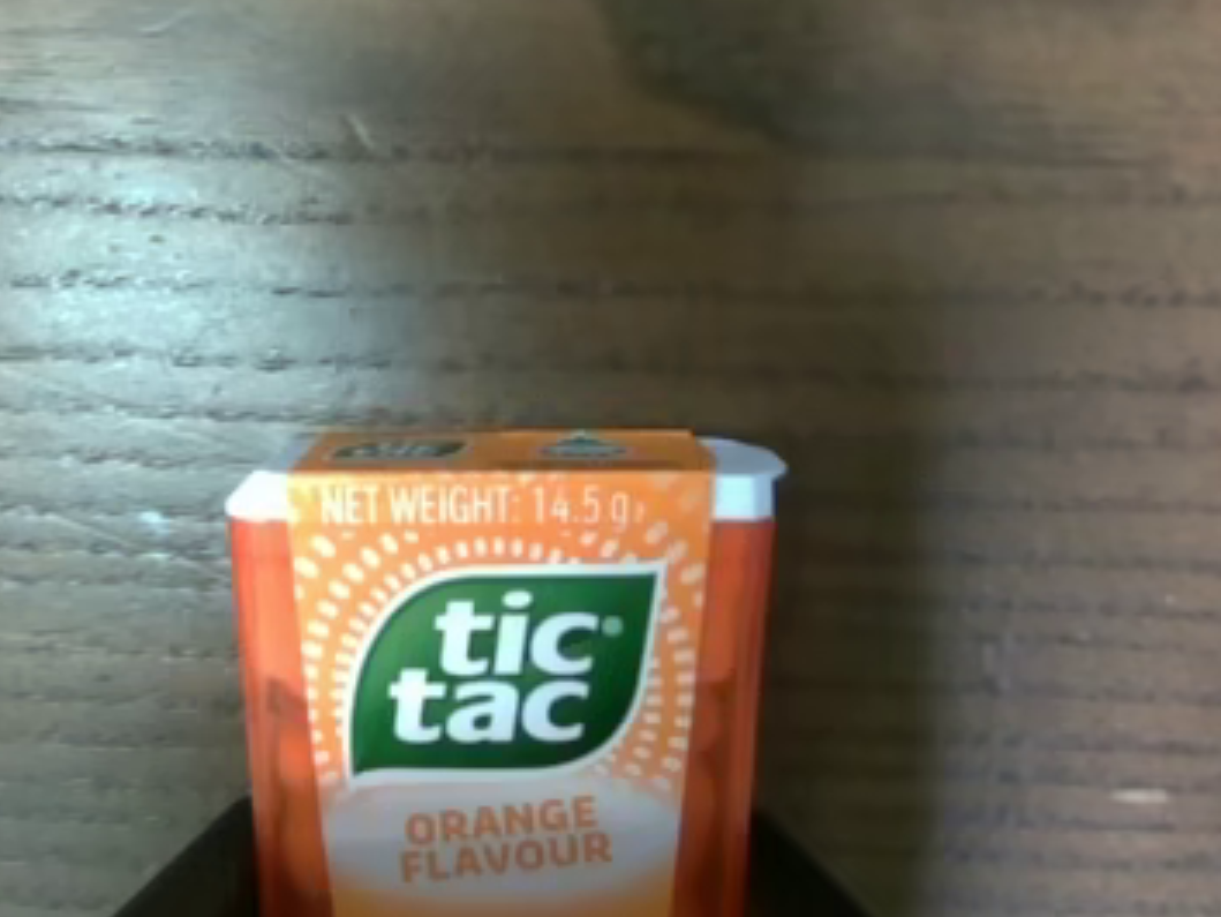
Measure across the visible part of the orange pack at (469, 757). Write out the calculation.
True span ≈ 3.4 cm
Edge pixels: (250, 757), (752, 757)
Span in the image = 752 − 250 = 502 px
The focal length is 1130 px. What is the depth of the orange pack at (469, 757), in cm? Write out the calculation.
Distance from the camera = focal length × true span / span in the image = 1130 × 3.4 / 502 = 7.7 cm
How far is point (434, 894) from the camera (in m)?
0.076
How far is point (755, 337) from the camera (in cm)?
9.0
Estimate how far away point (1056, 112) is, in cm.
8.7
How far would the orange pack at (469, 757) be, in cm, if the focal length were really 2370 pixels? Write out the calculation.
Distance from the camera = focal length × true span / span in the image = 2370 × 3.4 / 502 = 16.1 cm
